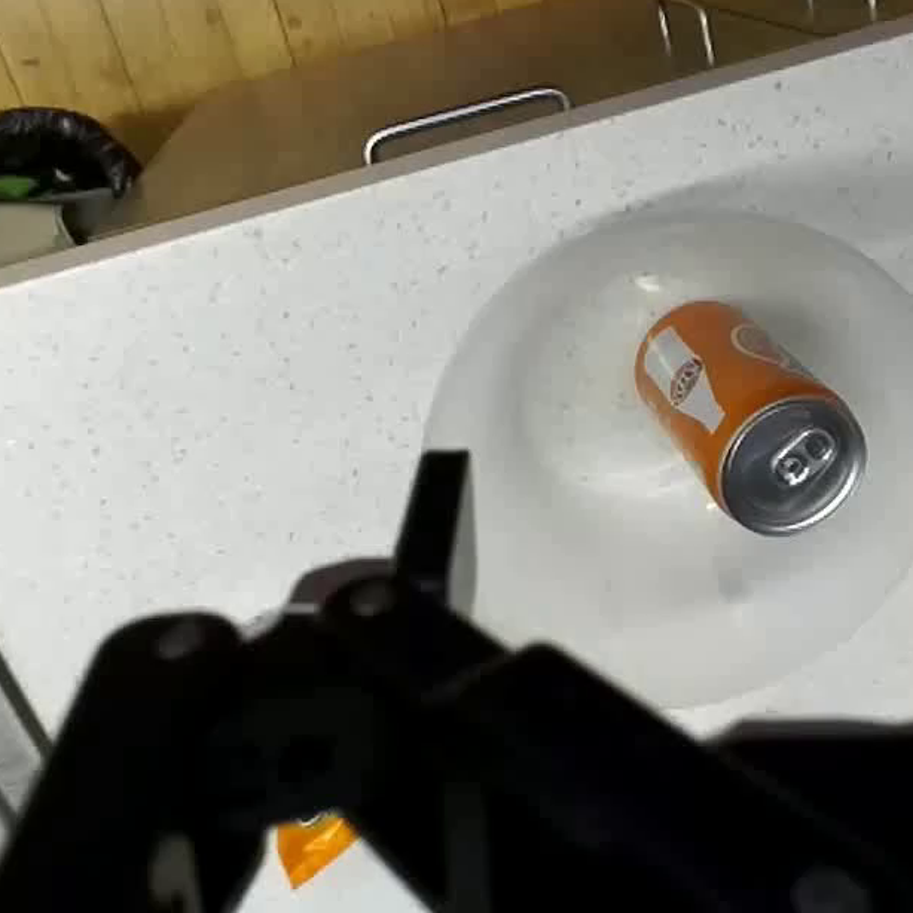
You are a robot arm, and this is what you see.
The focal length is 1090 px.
Before I do anything, I need to know how wide the can is. Answer in centimeters. Number only.
Answer:
5.1
What's the z-distance of the can from the camera? Answer in centimeters. Number only.
Answer:
36.3
